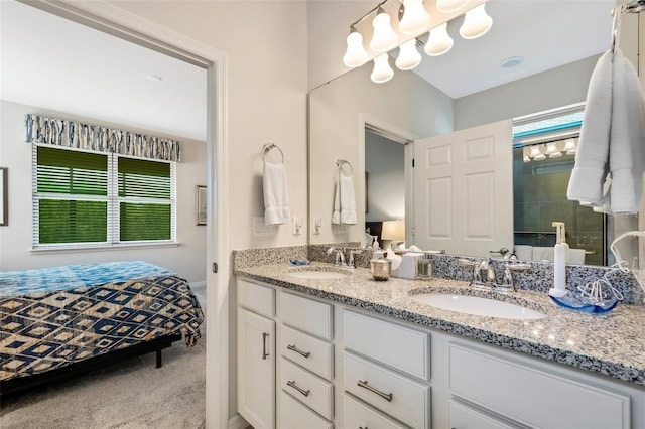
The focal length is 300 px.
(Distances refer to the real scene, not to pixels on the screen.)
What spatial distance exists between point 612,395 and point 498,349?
200 millimetres

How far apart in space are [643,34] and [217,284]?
1.99m

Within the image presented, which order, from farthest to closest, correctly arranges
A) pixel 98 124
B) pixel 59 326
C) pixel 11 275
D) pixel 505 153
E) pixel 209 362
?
1. pixel 98 124
2. pixel 11 275
3. pixel 59 326
4. pixel 209 362
5. pixel 505 153

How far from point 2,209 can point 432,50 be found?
462 cm

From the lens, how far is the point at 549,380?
647 mm

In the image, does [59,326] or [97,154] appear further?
[97,154]

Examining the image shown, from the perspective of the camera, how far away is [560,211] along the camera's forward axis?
1.12m

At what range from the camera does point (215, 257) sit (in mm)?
1625

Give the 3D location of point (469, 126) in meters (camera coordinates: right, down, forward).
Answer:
(0.67, -0.41, 1.37)

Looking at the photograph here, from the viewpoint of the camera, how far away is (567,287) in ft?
3.52

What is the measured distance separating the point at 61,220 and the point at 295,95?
3726mm

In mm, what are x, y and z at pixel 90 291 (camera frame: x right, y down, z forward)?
(-1627, 540, 2088)

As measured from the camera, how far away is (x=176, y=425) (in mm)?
1695

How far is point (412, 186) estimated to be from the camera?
161cm

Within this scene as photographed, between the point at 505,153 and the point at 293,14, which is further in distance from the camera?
the point at 293,14

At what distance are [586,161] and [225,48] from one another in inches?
67.4

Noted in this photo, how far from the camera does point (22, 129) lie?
3.50 metres

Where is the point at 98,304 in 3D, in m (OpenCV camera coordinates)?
(-1.57, 0.63, 2.09)

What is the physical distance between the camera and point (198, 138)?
16.1 ft

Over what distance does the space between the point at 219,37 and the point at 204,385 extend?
7.38 ft

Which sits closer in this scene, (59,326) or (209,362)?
(209,362)

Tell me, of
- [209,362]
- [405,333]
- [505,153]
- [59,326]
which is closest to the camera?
[405,333]

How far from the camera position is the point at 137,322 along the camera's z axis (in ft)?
7.32
